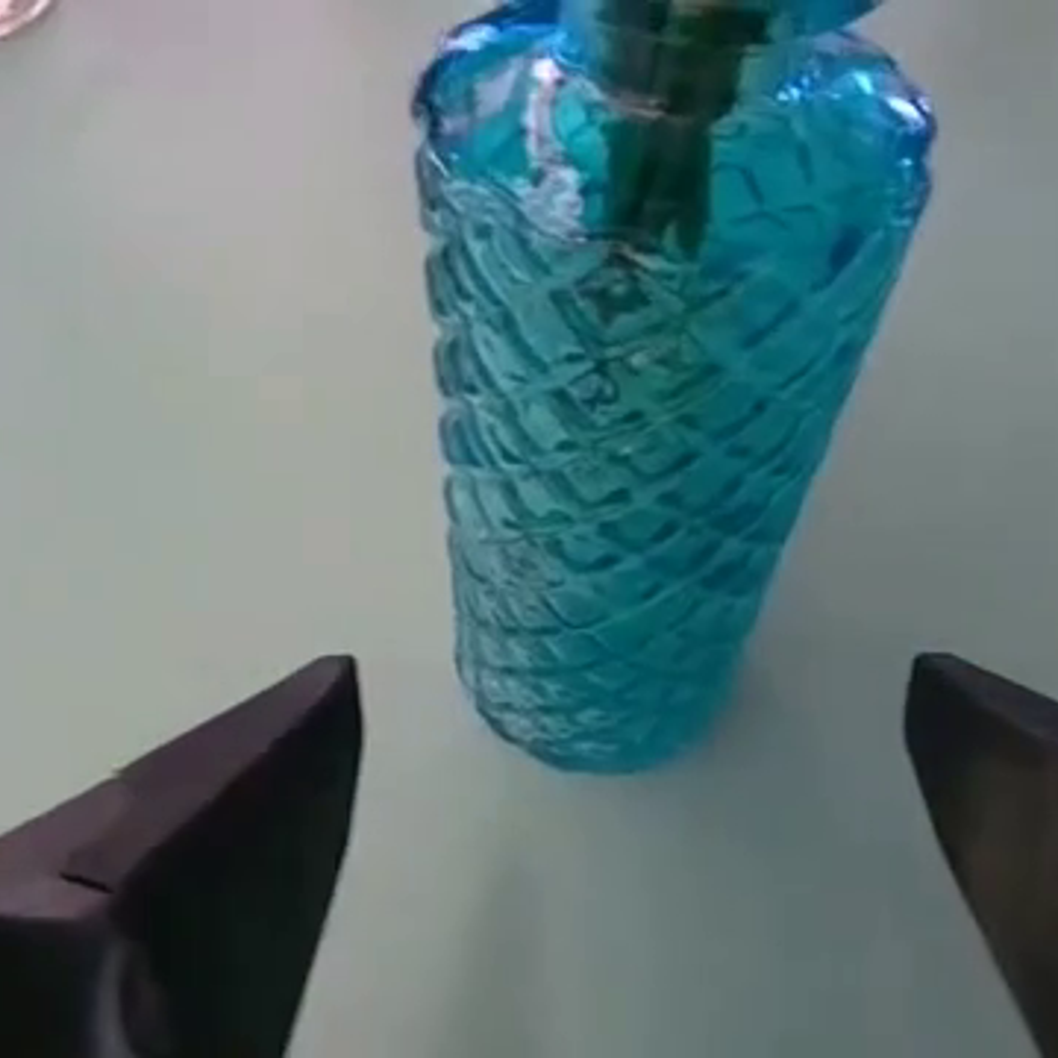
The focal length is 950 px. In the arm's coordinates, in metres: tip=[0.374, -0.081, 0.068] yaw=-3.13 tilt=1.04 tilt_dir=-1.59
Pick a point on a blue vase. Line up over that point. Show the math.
Blue vase: pixel (671, 166)
Spot straight below the gripper: (584, 905)
Error right in the image ≈ -0.002 m
Error up in the image ≈ 0.026 m
Image right, in the arm's axes = (cos(yaw), sin(yaw)) = (cos(-3.13), sin(-3.13)) = (-1.000, -0.012)
Image up, in the arm's axes = (-sin(yaw), cos(yaw)) = (0.012, -1.000)
Move = error right × image right + error up × image up = -0.002 × (-1.000, -0.012) + 0.026 × (0.012, -1.000) = (0.002, -0.026) m
Target = tip + move = (0.374, -0.081) + (0.002, -0.026) = (0.376, -0.107) m
Length of the move = √(0.002² + (-0.026)²) = 0.026 m
Lined up before moving (within 0.02 m)? 0.026 ≥ 0.02, so no
